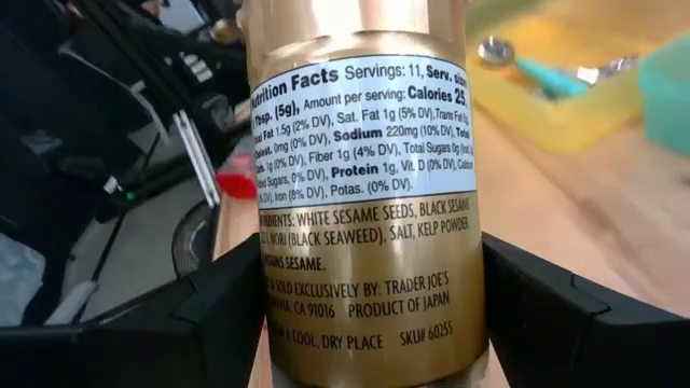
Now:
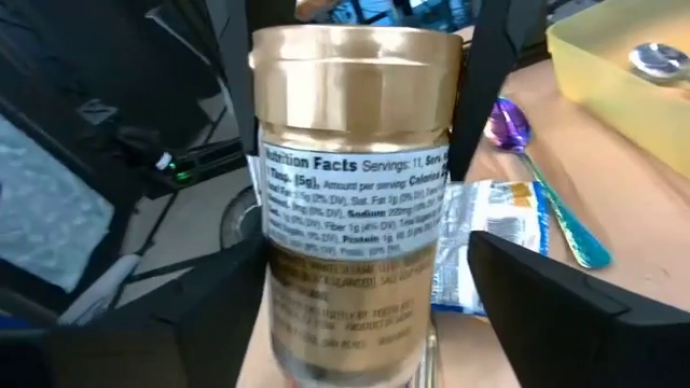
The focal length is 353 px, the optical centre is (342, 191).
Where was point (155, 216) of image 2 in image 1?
[96, 258]
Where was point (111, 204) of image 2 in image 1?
[41, 255]
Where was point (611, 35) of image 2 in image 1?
[466, 34]
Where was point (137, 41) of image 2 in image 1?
[50, 79]
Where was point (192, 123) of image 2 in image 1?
[123, 157]
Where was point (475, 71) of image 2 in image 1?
moved
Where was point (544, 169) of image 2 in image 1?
hidden
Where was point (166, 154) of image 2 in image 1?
[112, 178]
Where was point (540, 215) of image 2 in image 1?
hidden
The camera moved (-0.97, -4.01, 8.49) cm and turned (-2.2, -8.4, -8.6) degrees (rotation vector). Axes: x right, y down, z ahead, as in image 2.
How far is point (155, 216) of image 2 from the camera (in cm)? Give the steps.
In image 1: (96, 258)
Lens distortion: small
With the camera's turn undone = (96, 258) rotated by (2.2, 8.4, 8.6) degrees = (162, 209)
Shift in x = 162 - 155 = 7 px, too small to triangulate
Estimated depth ≈ 250.7 cm
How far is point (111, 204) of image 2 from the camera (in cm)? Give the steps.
In image 1: (41, 255)
Lens distortion: small
With the camera's turn undone = (41, 255) rotated by (2.2, 8.4, 8.6) degrees = (117, 198)
Shift in x = 117 - 111 = 6 px, too small to triangulate
Estimated depth ≈ 237.0 cm
